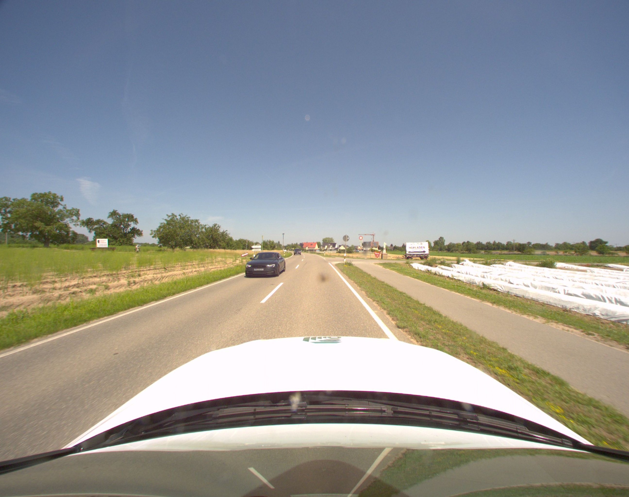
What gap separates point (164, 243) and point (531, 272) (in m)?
57.0

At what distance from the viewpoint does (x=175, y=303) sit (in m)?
6.80

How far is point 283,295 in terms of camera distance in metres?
7.71

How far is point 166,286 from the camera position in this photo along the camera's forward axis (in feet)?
31.6

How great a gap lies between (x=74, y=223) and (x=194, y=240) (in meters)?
35.6

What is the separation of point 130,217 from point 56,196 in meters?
18.2

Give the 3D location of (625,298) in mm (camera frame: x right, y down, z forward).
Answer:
(11029, 1818, 8460)

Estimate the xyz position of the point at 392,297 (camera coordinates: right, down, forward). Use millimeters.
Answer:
(2294, 1555, 7316)

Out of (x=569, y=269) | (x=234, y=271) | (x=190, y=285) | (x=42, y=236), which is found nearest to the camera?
(x=190, y=285)

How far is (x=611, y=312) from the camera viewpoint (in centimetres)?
727

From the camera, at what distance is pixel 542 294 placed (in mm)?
9672

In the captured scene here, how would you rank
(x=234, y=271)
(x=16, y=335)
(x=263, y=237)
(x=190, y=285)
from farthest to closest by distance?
(x=263, y=237) → (x=234, y=271) → (x=190, y=285) → (x=16, y=335)

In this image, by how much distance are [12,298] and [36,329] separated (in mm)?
6979

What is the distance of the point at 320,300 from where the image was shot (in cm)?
687

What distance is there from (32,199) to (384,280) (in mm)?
83177

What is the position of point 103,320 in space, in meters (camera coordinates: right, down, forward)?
(-4.78, 1.61, 5.22)

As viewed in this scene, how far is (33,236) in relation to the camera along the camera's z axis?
60.7 meters

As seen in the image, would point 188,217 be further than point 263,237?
Yes

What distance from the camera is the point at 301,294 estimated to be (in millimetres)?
7835

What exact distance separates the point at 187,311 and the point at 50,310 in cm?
348

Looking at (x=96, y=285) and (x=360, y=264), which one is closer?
(x=96, y=285)

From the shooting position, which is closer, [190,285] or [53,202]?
[190,285]

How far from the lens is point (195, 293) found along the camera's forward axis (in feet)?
27.3
